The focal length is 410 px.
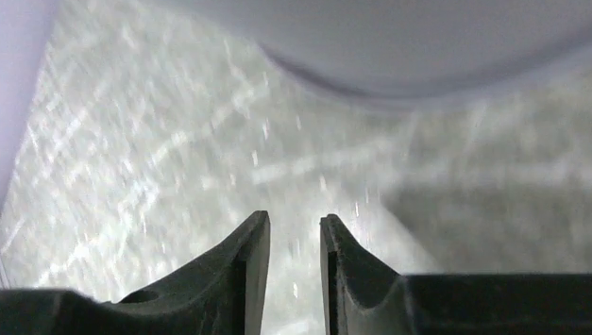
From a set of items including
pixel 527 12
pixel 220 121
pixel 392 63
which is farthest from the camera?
pixel 220 121

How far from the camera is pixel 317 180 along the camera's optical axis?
0.191m

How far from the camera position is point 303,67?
0.197 meters

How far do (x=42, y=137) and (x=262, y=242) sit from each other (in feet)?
1.285

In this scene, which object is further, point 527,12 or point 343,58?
point 343,58

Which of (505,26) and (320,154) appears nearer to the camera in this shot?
(505,26)

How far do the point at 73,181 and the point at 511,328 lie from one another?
40.3 centimetres

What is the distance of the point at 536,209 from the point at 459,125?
0.039m

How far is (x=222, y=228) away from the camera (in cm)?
23.5

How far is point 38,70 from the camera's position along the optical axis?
1.421 feet

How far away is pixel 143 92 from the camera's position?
0.961 ft

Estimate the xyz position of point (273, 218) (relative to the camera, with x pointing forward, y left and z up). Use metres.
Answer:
(0.210, 0.011, -0.026)

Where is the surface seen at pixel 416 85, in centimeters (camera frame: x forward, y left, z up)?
(15.9, -4.7, 3.2)

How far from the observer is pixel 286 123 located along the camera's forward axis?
8.04 inches

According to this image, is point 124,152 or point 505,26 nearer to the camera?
point 505,26

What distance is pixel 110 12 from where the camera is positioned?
1.072 feet

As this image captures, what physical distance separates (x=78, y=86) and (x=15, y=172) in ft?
0.619

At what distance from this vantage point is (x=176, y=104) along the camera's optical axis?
0.267 m

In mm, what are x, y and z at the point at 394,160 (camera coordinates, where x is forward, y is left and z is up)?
(165, -40, 3)

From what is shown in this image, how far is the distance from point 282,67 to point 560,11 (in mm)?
119

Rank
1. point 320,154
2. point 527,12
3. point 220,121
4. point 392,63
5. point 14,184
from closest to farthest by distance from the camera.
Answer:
point 527,12
point 392,63
point 320,154
point 220,121
point 14,184

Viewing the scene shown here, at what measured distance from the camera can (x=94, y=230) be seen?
34.2cm
